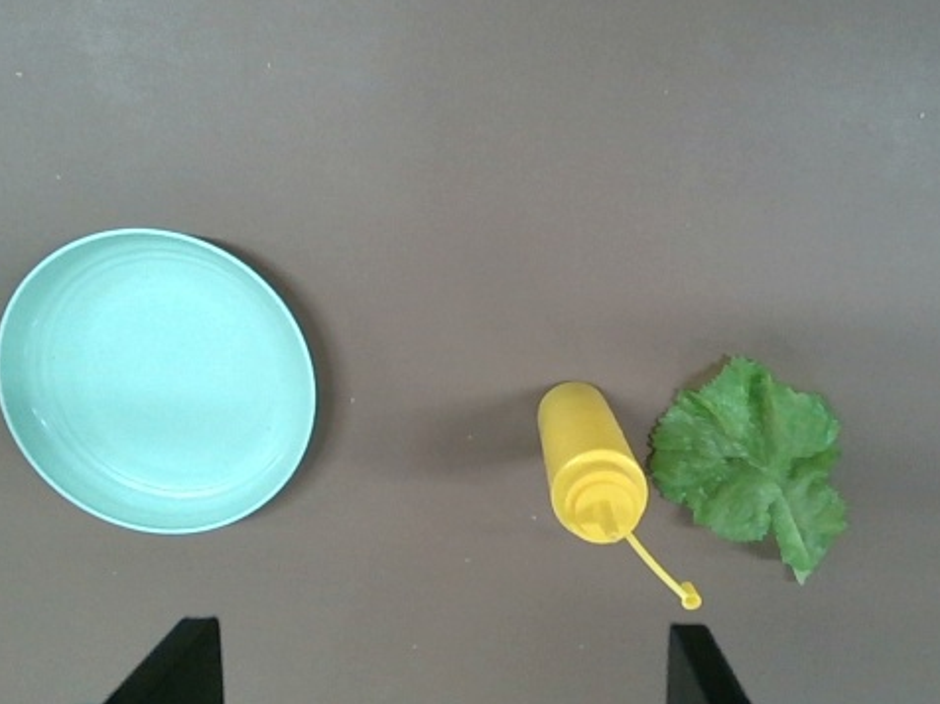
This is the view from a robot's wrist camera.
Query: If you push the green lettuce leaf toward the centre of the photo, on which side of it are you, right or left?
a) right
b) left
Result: a
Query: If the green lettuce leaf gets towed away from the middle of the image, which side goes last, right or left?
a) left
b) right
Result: a
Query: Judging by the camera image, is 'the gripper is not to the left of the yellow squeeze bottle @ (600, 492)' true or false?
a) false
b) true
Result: a
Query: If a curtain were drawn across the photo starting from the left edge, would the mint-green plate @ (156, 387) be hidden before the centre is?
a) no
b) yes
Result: b
